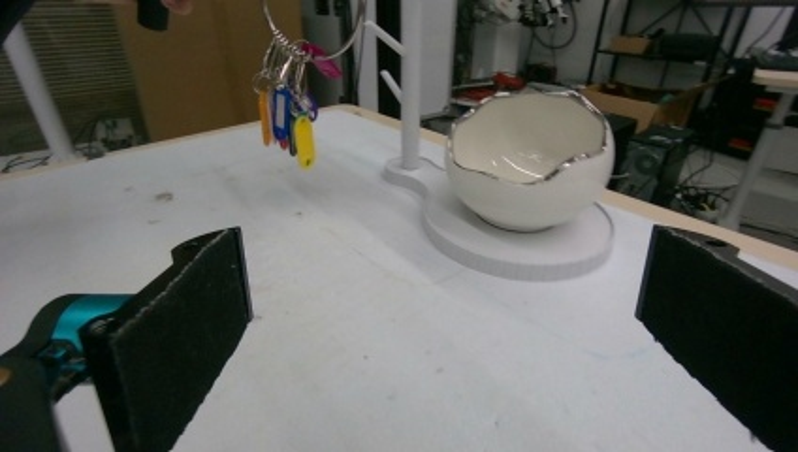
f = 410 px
Measured in 3D, the distance from the coloured tags near <287, 113> to the round base plate near <526, 247> is 23.1 cm.
The breadth of the bowl near <529, 161> is about 12.6 cm.
